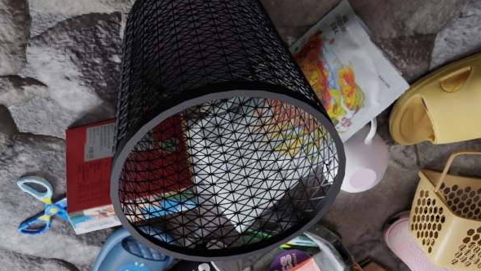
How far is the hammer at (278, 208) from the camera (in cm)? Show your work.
Edge pixels: (195, 186), (342, 181)
Physical span parallel to the image plane ≈ 20.5 cm
Apparent span = sqrt((342 - 195)^2 + (186 - 181)^2) = 147 px
Focal length ≈ 750 px
Distance = focal length * physical span / apparent span = 750 * 20.5 / 147 = 104.6 cm
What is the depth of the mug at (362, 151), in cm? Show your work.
Edge pixels: (371, 120), (367, 190)
Physical span parallel to the image plane ≈ 9.1 cm
Apparent span = sqrt((371 - 367)^2 + (190 - 120)^2) = 70 px
Distance = focal length * physical span / apparent span = 750 * 9.1 / 70 = 97.5 cm
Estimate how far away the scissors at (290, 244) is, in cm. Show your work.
Edge pixels: (241, 236), (317, 246)
Physical span parallel to the image plane ≈ 11.3 cm
Apparent span = sqrt((317 - 241)^2 + (246 - 236)^2) = 77 px
Distance = focal length * physical span / apparent span = 750 * 11.3 / 77 = 110.1 cm
